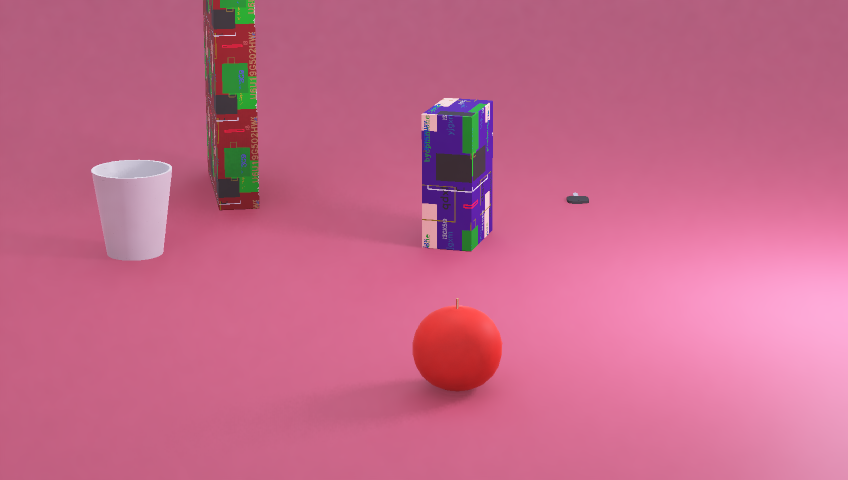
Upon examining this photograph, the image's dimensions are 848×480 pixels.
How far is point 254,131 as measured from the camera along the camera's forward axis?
258.0 centimetres

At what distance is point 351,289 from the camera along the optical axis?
227.4 centimetres

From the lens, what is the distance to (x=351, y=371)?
2.013 meters

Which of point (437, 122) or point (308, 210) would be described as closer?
point (437, 122)

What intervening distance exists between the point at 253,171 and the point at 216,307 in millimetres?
412

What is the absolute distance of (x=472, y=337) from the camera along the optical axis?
1.921m

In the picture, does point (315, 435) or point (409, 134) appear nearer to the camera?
point (315, 435)

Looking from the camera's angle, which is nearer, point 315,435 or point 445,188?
point 315,435

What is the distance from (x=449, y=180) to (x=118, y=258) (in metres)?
0.387

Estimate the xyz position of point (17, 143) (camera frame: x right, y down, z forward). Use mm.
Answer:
(-572, -136, 2960)

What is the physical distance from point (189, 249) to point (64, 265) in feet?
0.488

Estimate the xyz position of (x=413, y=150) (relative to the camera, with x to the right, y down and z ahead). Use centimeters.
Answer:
(-1.5, -12.4, 291.3)

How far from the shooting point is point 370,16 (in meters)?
3.998

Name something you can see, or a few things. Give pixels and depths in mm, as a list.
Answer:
- box [457,174]: 2397 mm

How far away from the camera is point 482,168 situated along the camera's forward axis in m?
2.436

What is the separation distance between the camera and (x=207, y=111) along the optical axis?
9.015 ft

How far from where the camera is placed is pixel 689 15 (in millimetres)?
4001

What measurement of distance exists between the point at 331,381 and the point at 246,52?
0.685 metres
